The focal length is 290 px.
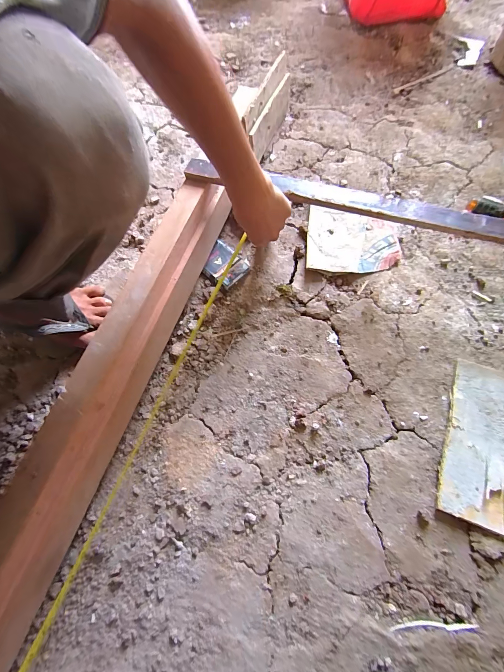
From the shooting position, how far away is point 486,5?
0.90 meters

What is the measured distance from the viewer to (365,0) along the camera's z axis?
0.84m

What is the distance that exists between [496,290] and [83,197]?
64.2 cm

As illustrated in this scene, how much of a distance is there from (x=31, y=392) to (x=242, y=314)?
0.38 metres

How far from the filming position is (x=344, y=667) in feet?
1.15

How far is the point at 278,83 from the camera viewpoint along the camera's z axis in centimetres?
62.9

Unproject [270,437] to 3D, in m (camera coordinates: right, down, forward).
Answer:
(0.030, 0.156, 0.451)

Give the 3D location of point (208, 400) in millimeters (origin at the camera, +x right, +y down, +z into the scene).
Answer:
(-70, 106, 482)

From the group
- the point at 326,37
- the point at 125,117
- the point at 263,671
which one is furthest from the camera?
the point at 326,37

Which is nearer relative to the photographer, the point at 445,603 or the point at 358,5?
the point at 445,603

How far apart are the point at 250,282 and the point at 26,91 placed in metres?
0.43

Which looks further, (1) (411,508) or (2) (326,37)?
(2) (326,37)

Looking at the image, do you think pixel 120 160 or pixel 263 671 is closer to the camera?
pixel 120 160

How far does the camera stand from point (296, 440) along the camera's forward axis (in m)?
0.45

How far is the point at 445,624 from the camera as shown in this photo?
352mm

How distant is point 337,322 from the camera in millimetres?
506

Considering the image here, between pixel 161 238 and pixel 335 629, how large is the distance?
572mm

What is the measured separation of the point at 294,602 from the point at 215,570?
0.355ft

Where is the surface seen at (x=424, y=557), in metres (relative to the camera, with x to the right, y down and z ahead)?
(0.222, 0.284, 0.375)

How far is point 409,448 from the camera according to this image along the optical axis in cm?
42.7

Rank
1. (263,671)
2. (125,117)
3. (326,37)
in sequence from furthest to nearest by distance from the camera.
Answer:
(326,37) > (263,671) > (125,117)

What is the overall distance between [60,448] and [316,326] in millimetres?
404

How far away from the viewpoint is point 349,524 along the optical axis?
397mm
